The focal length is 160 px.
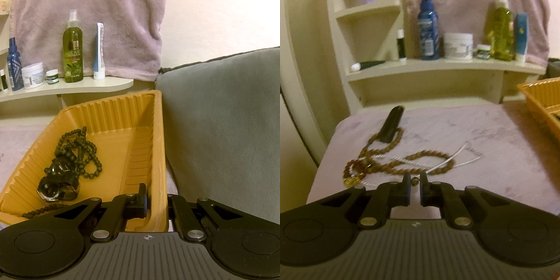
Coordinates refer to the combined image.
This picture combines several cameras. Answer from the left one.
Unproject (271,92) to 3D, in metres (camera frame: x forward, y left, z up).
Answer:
(0.125, -0.141, 0.055)

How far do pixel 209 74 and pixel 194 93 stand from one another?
0.038 m

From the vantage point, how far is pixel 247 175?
0.142 meters

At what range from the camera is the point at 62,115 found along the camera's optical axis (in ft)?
0.974

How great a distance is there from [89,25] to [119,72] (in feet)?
0.474

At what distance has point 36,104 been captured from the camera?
1.355 ft

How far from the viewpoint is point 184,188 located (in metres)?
0.224

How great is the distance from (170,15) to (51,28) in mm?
302

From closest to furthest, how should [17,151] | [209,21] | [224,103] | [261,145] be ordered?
[261,145] → [224,103] → [17,151] → [209,21]

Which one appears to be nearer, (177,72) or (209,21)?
(177,72)

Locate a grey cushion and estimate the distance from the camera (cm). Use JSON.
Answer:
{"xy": [245, 129], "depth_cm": 14.9}

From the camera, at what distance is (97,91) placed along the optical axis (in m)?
0.323

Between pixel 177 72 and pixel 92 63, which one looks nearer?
pixel 177 72

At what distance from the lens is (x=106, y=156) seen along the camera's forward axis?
25.7 cm

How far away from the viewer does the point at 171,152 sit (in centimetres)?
26.1

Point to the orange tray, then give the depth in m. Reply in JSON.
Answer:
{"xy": [140, 112], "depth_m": 0.298}

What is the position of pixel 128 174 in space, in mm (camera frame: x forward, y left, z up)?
(215, 16, -46)

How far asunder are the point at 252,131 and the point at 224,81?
0.079 m

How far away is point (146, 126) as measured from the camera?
1.006ft

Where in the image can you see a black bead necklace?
(79, 146)
